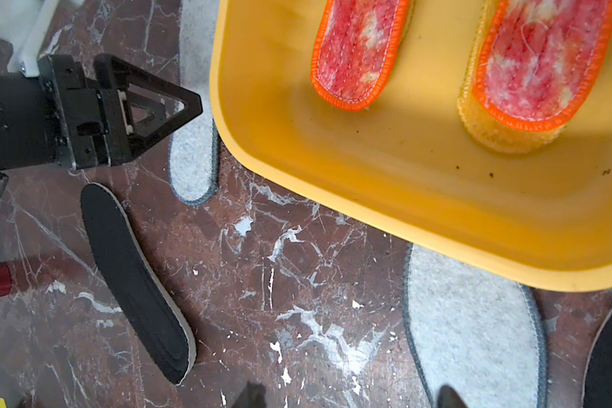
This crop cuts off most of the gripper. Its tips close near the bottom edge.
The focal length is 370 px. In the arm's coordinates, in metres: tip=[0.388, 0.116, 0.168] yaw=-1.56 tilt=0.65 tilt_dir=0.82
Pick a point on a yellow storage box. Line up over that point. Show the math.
Yellow storage box: pixel (457, 252)
Going straight down, the gripper lands at: (464, 271)
Gap right in the picture ≈ 0.009 m
Gap up in the picture ≈ 0.023 m
Picture right, in the arm's axes = (cos(yaw), sin(yaw)) = (cos(-1.56), sin(-1.56)) = (0.011, -1.000)
Picture up, in the arm's axes = (-sin(yaw), cos(yaw)) = (1.000, 0.011)
Move = gap right * picture right + gap up * picture up = 0.009 * (0.011, -1.000) + 0.023 * (1.000, 0.011) = (0.023, -0.009) m
Target = tip + move = (0.388, 0.116) + (0.023, -0.009) = (0.411, 0.107) m
Length of the move = sqrt(0.023^2 + (-0.009)^2) = 0.025 m
Lined up before moving (within 0.02 m)? 0.025 >= 0.02, so no
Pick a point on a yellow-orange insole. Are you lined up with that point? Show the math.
Yellow-orange insole: pixel (507, 138)
Going straight down, the gripper lands at: (464, 271)
Gap right in the picture ≈ 0.024 m
Gap up in the picture ≈ 0.075 m
Picture right, in the arm's axes = (cos(yaw), sin(yaw)) = (cos(-1.56), sin(-1.56)) = (0.011, -1.000)
Picture up, in the arm's axes = (-sin(yaw), cos(yaw)) = (1.000, 0.011)
Move = gap right * picture right + gap up * picture up = 0.024 * (0.011, -1.000) + 0.075 * (1.000, 0.011) = (0.075, -0.023) m
Target = tip + move = (0.388, 0.116) + (0.075, -0.023) = (0.463, 0.093) m
Length of the move = sqrt(0.075^2 + (-0.023)^2) = 0.078 m
Lined up (within 0.02 m)? 0.078 >= 0.02, so no
